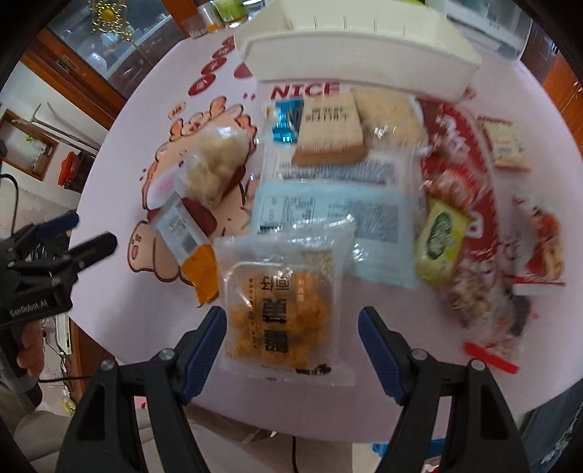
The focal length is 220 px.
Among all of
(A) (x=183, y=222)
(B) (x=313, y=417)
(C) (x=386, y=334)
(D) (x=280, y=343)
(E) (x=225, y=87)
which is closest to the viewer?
(C) (x=386, y=334)

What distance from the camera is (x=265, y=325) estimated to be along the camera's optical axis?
0.473 ft

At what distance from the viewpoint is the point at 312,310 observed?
0.468 ft

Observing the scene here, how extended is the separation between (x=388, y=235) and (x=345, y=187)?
5.1cm

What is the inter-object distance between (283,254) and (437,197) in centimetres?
14.7

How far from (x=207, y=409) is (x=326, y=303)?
187 mm

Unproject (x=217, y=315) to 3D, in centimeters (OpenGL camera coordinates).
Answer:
(-3.9, -3.4, -10.7)

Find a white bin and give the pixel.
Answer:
[357, 55]

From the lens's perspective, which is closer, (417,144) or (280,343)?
(280,343)

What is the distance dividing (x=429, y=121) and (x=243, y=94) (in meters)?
0.253

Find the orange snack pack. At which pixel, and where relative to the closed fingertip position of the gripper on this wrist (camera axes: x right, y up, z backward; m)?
(284, 309), offset (-0.006, -0.002, -0.013)

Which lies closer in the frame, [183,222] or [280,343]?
[280,343]

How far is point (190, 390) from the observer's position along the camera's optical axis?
6.5 cm

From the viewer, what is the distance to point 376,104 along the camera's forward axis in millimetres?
180

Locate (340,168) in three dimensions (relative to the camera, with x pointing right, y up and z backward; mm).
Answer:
(40, 69, -175)

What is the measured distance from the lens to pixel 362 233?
160 millimetres

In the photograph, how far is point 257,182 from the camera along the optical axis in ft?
0.731

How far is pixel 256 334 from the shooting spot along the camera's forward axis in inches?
5.78

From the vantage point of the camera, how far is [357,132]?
0.174m
